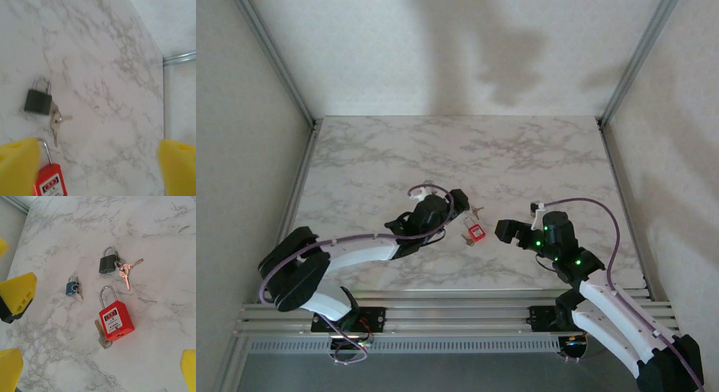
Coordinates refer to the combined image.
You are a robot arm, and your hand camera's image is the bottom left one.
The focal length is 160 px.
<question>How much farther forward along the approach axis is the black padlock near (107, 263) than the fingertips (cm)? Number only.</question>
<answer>20.5</answer>
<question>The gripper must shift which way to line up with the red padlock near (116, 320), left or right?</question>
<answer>right</answer>
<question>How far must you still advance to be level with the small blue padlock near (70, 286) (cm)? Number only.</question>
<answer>23.9</answer>
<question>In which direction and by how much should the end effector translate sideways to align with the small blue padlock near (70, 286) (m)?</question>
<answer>0.064 to the left</answer>
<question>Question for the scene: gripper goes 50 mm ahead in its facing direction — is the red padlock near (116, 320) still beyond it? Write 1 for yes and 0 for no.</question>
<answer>1</answer>
